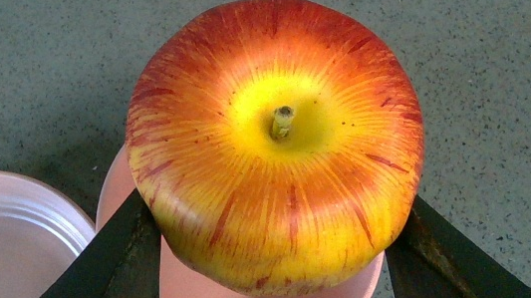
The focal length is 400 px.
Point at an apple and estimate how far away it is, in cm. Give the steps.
Position in the image: (274, 135)
Edges: (206, 12), (351, 276)
Size in pixels = √((351 − 206)² + (276 − 12)²) = 301 px
Physical size ≈ 6.5 cm
Depth = focal length × physical size ÷ size in pixels = 400 × 6.5 ÷ 301 = 8.6 cm
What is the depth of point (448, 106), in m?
0.268
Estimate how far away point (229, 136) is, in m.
0.082
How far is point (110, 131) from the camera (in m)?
0.269
